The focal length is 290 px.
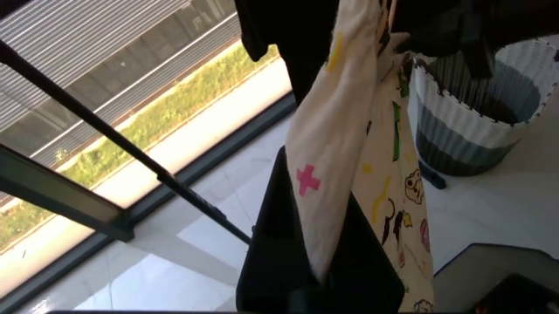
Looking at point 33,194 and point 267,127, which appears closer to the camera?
point 33,194

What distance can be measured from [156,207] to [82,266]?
38.8cm

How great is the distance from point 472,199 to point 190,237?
105.0cm

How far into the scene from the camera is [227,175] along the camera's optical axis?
1.247 m

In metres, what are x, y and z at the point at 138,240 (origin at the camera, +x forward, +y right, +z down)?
(1.193, -0.584, 0.348)

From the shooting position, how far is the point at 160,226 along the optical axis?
3.946ft

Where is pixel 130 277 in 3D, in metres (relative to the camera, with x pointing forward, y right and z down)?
(1.115, -0.577, 0.474)

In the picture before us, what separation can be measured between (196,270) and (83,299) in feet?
1.618

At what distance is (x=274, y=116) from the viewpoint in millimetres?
1299

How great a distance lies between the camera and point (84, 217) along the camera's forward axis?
1030 millimetres

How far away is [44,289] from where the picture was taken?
120.7cm

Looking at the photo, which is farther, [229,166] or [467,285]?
[229,166]

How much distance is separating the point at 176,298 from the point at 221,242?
0.244m

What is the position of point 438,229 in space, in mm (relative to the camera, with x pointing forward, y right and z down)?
(969, 547, 247)

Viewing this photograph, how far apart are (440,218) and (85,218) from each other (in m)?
1.261

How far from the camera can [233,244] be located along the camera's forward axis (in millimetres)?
1083

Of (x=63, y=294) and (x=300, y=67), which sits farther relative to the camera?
(x=63, y=294)

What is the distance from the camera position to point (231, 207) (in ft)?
3.828

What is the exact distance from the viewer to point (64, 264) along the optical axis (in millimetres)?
1206

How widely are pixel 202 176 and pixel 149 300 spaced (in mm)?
517

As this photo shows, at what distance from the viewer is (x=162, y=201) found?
1.251m
